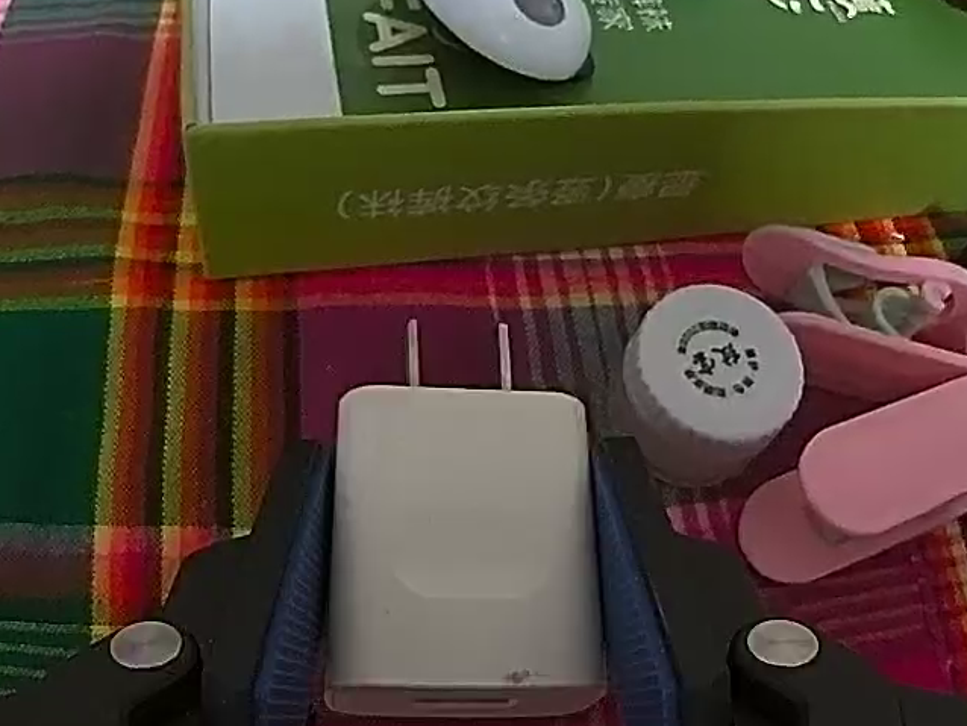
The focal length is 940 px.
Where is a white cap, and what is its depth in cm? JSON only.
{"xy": [711, 387], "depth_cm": 12.8}
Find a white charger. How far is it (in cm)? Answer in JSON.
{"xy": [466, 567], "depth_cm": 10.3}
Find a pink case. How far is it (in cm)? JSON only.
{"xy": [884, 478], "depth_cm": 11.7}
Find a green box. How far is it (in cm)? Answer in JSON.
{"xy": [605, 190], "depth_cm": 14.8}
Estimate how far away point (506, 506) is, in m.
0.108
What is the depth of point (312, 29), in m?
0.187
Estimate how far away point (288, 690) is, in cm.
8.0
